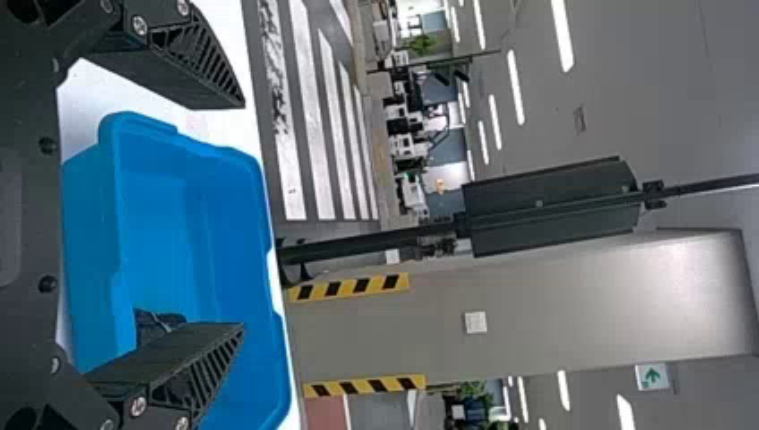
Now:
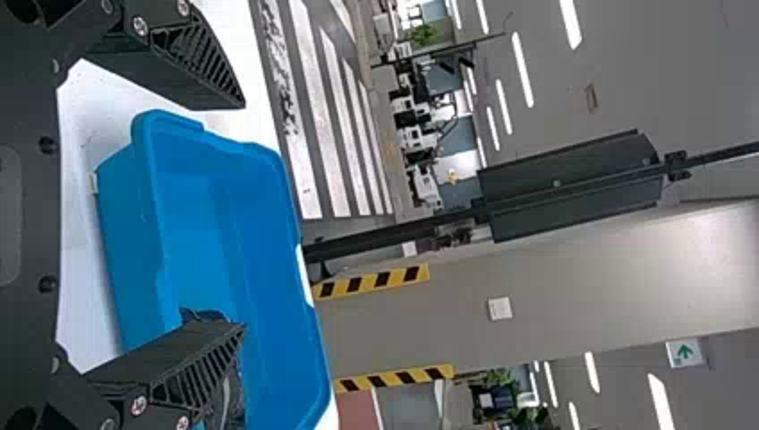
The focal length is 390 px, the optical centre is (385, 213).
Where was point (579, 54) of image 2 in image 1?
[570, 77]
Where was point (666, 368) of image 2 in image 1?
[634, 390]
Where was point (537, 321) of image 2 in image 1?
[512, 337]
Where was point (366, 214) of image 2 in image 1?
[351, 218]
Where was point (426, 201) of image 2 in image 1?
[413, 209]
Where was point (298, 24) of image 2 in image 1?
[296, 24]
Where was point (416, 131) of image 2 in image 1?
[407, 139]
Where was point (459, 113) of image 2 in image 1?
[451, 125]
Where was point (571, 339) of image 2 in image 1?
[544, 357]
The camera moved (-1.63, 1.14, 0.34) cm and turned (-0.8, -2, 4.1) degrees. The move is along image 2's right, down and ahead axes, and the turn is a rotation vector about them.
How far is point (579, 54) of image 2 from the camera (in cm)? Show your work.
Same point in image 1: (570, 77)
Lens distortion: small
Without the rotation = (570, 77) rotated by (0.8, 2, -4.1) degrees = (577, 55)
Parallax in x = 577 − 579 = -2 px, too small to triangulate
Estimated depth ≈ 426.2 cm
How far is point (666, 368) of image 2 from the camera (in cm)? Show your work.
Same point in image 1: (634, 390)
Lens distortion: small
Without the rotation = (634, 390) rotated by (0.8, 2, -4.1) degrees = (664, 369)
Parallax in x = 664 − 666 = -2 px, too small to triangulate
Estimated depth ≈ 353.5 cm
